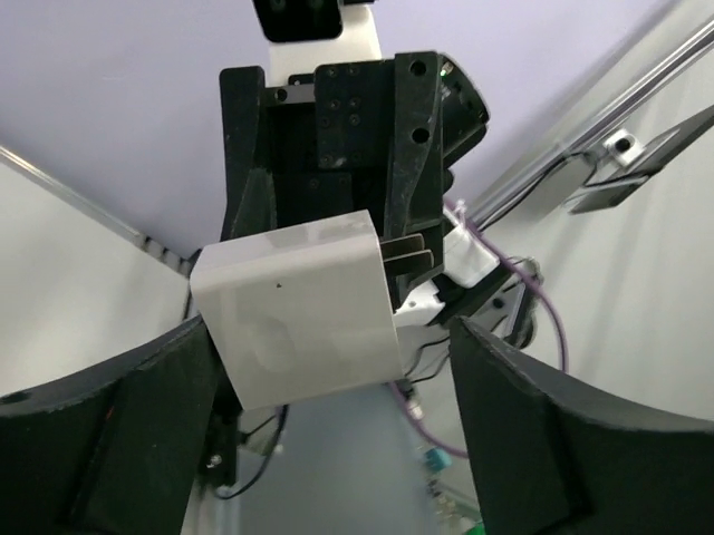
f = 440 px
what is distance of the block @ (301,312) to the camera
Tell me briefly.

The block @ (301,312) sits about 129mm away.

How wide should I open the fingers to get around the block @ (301,312)? Tell me briefly.

That'd be about 55mm.

